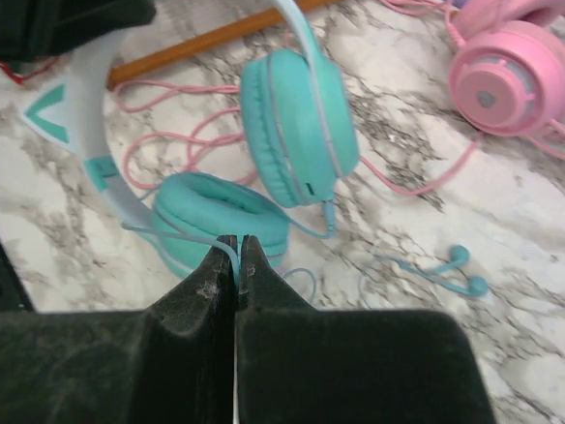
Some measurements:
What's the forward offset of the cat-ear headphones near (508, 70) from the fingertips along the tool axis in cm?

20.3

teleop check: sideways distance from claw to the ear cup near (202, 205) in cm?

left 2.7

Side of the cat-ear headphones near (508, 70) with respect to the end effector: left or right?

right

Tell me if the teal headphones near (297, 119) is further right than the fingers. Write 1 for yes and 0 for no.

1

Along the approach vector, what's the offset from the TCP to the teal headphones near (297, 119) in cm?

7.3

distance from camera to the ear cup near (202, 205) in cm?

22.6

